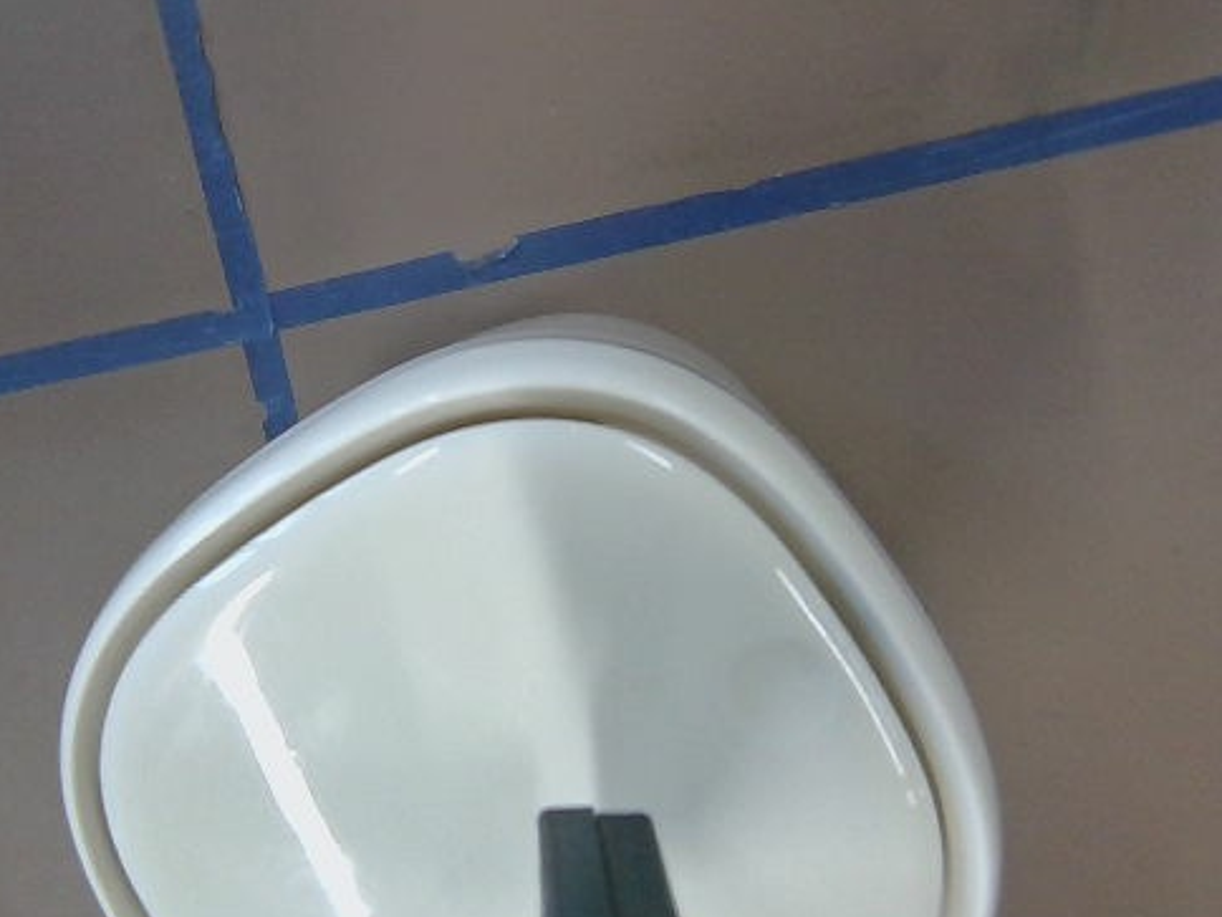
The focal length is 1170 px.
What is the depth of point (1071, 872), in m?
0.301
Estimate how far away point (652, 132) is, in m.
0.277
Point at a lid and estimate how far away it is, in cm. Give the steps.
Position in the image: (533, 612)
Endpoints: (103, 729), (896, 712)
Size in the image = √((896 − 103)² + (729 − 712)²) = 793 px
True size ≈ 11.6 cm
Distance from the camera = focal length × true size ÷ size in the image = 1170 × 11.6 ÷ 793 = 17.1 cm
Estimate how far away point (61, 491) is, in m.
0.313
